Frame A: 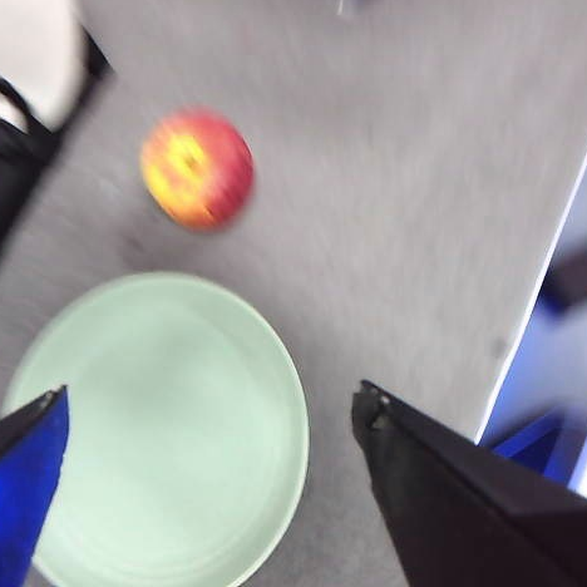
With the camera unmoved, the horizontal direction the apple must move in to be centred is right.
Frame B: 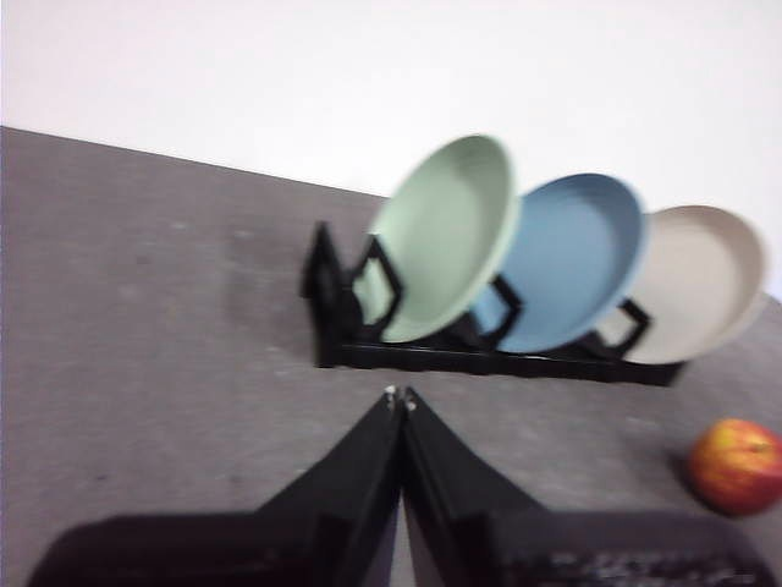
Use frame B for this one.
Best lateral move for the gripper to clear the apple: left.
